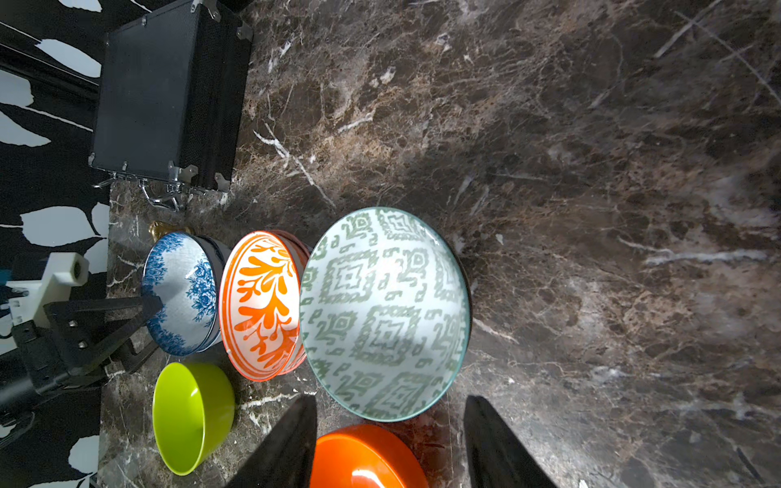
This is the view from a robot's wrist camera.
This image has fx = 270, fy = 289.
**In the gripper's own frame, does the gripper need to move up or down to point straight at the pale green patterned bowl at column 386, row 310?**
Down.

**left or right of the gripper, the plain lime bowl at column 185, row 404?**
Left.

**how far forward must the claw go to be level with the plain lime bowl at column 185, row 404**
17.0 centimeters.

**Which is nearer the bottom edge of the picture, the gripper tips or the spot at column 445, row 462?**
The spot at column 445, row 462.

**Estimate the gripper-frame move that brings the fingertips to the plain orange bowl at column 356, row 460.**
Left by 2.6 centimeters, down by 16.0 centimeters, forward by 6.9 centimeters.

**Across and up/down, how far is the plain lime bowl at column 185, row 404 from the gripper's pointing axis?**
Left by 26.3 centimeters, down by 23.6 centimeters.

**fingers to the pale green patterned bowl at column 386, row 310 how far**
12.0 centimeters.

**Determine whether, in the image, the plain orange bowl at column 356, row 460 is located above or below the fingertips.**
Below.

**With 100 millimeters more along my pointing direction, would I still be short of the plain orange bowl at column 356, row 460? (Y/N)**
N.

